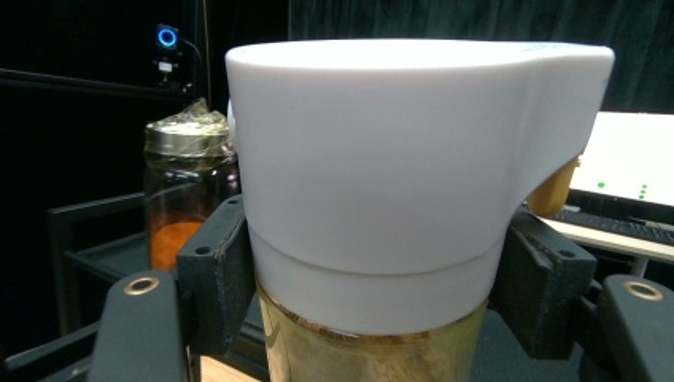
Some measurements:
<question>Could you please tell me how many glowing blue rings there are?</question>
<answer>There is one glowing blue ring.</answer>
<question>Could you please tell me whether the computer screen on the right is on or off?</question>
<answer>The computer screen is on.</answer>
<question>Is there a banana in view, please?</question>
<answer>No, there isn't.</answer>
<question>Need depth of the lit monitor at <631, 164> from the camera. A rough figure will do. Tell me briefly.</question>
<answer>133 centimeters, roughly.</answer>
